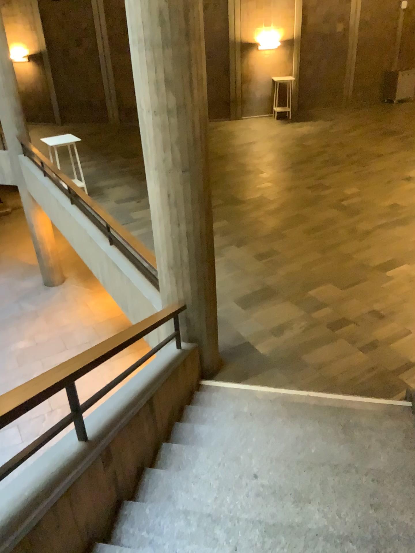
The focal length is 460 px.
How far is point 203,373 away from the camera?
4547 mm

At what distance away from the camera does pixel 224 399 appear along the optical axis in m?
4.02

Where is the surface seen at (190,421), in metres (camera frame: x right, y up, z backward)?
(-0.13, -1.15, -3.54)

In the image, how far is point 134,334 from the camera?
274 cm

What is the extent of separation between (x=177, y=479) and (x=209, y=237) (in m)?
2.06

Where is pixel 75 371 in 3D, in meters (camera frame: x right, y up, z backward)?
(-0.58, -0.45, -2.04)

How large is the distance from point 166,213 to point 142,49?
1.22 meters

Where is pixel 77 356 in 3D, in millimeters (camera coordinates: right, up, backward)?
(-587, -392, -2111)

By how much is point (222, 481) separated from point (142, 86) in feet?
8.77

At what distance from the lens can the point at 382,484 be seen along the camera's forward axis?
9.05 ft

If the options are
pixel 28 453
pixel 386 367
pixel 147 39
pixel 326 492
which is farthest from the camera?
pixel 386 367

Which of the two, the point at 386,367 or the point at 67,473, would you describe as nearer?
the point at 67,473

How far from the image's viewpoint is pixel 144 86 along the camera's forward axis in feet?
10.8

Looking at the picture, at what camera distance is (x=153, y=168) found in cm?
363

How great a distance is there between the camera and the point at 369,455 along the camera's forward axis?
3.05m

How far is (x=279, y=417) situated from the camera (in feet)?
12.0

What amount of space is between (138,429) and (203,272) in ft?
5.61

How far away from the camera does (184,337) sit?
4289 mm

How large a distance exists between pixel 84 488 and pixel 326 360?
3.38m

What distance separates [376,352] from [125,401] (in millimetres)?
3214

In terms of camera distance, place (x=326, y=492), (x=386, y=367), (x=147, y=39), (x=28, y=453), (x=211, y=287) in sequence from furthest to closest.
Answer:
(x=386, y=367) → (x=211, y=287) → (x=147, y=39) → (x=326, y=492) → (x=28, y=453)

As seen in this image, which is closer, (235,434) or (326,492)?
(326,492)
